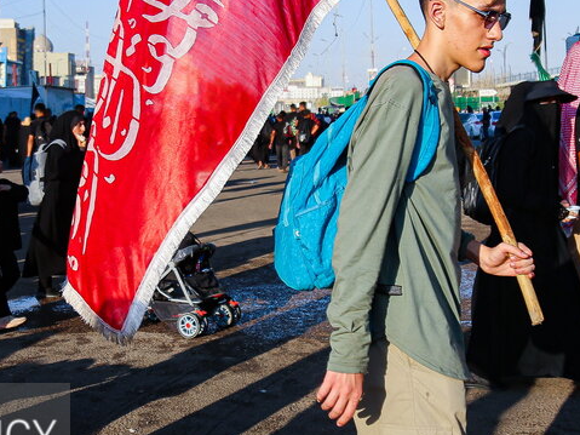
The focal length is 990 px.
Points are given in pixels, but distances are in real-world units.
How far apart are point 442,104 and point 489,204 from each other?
372 mm

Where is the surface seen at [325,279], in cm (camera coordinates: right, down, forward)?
(10, 17, 272)

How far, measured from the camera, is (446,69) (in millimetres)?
2801

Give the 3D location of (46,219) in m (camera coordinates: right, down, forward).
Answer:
(-2.25, 0.01, 9.22)

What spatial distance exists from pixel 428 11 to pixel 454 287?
2.58ft

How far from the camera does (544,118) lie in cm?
574

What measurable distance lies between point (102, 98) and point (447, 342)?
1.36 m

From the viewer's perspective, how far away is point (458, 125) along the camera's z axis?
2807 mm

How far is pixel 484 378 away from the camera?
20.0 feet

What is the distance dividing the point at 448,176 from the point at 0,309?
2331 millimetres

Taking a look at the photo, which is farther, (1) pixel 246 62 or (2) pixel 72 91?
(2) pixel 72 91

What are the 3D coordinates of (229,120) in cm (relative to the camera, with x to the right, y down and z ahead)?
(-19, -31, 313)

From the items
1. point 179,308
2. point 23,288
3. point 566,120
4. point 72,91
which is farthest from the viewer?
point 72,91

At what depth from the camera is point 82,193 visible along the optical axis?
10.6ft

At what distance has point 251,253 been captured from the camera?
12407 mm

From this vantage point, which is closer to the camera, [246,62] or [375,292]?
[375,292]

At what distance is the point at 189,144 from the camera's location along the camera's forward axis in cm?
313

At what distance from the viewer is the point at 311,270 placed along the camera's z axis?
2706mm

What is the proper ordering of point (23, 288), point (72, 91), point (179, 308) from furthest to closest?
1. point (72, 91)
2. point (23, 288)
3. point (179, 308)

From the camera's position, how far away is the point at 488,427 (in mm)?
5333

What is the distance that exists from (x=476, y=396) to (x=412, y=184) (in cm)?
348

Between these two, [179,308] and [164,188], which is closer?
[164,188]

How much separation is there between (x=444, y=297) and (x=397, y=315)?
0.48 ft
